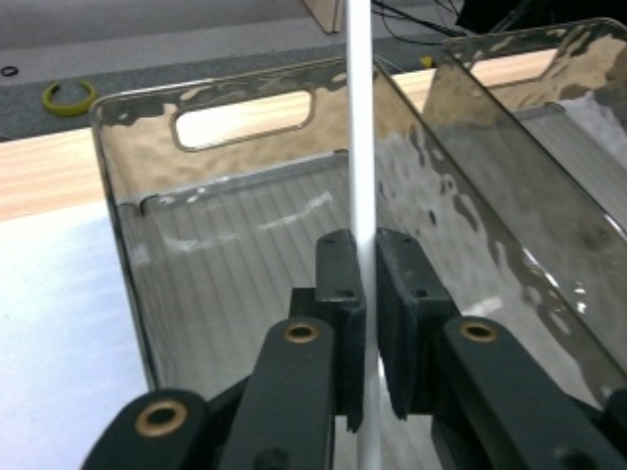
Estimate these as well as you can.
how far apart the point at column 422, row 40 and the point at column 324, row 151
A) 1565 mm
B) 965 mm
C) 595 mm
A

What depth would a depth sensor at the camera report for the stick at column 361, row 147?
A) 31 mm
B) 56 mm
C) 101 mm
C

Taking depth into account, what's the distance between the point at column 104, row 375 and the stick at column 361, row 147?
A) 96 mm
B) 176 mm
B

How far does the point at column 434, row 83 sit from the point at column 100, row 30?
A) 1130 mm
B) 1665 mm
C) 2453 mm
B

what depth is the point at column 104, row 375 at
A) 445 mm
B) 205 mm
B

